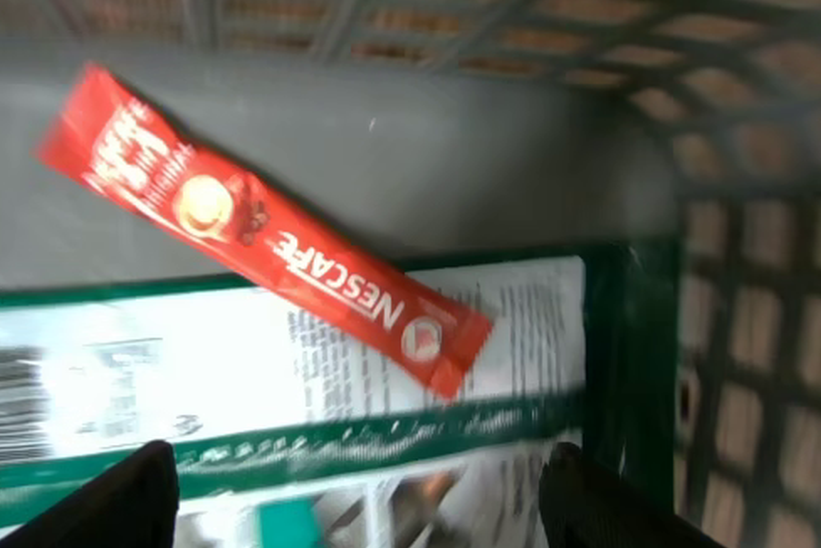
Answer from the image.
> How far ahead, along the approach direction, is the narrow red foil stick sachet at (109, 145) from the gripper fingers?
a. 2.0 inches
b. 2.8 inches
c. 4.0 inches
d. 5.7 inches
c
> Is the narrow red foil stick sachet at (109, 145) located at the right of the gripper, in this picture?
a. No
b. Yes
a
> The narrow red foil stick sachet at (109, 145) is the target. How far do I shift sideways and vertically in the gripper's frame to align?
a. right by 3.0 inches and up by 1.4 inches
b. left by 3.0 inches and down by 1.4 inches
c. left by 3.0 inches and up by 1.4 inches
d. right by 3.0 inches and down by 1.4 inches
c
